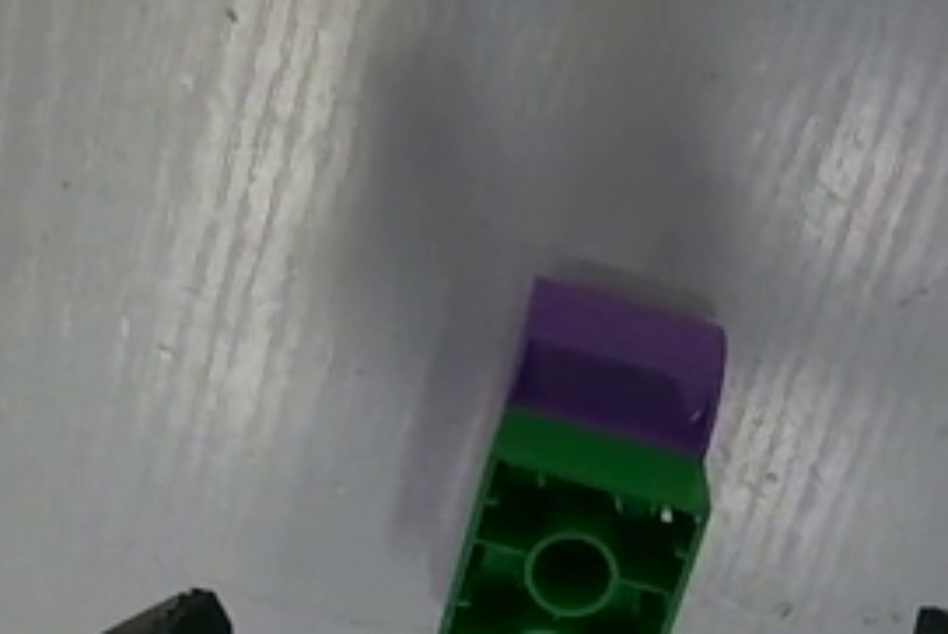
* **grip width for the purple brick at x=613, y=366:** 3.1 centimetres.
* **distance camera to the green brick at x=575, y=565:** 19.8 centimetres.
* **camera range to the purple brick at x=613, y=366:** 20.7 centimetres.
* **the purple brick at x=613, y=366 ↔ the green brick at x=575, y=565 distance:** 3.1 centimetres.
